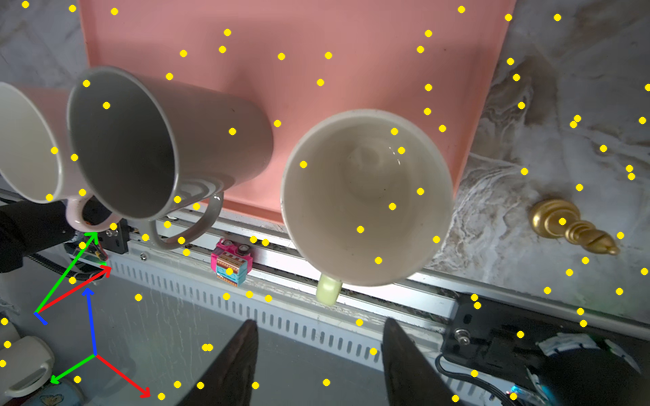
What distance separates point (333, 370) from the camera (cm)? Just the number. 28.0
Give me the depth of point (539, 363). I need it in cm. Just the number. 20.1
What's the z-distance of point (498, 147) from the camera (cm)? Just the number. 17.7
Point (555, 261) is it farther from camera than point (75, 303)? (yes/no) no
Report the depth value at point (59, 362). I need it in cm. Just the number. 48.7
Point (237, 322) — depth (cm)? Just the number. 30.3
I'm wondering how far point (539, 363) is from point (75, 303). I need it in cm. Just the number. 66.6
